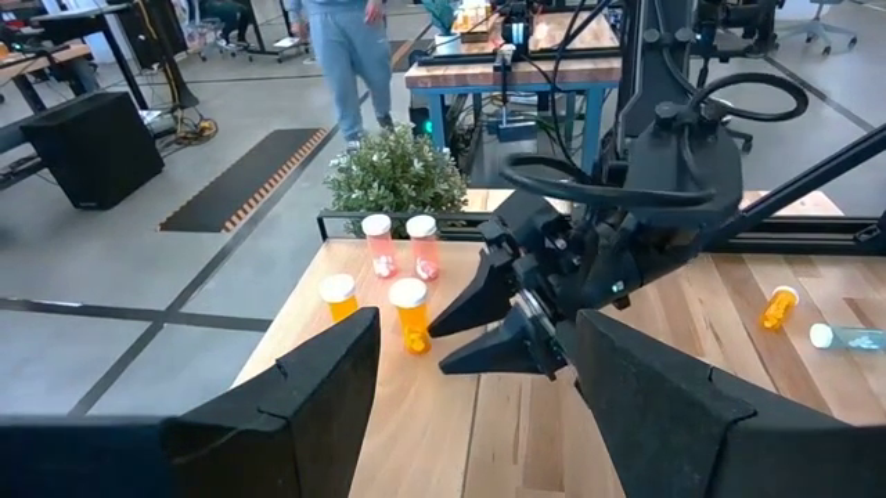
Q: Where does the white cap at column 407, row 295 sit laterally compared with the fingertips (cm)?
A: Left by 3.9 centimeters
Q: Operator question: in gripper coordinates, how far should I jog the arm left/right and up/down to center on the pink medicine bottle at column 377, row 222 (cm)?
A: Left by 7.6 centimeters; down by 6.2 centimeters
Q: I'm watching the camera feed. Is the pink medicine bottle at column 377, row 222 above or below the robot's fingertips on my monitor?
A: Above
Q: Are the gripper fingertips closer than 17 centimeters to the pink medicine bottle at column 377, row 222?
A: No
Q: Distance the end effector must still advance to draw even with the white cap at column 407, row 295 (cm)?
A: Around 20.5 centimeters
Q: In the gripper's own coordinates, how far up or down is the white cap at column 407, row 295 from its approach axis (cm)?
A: Down by 8.8 centimeters
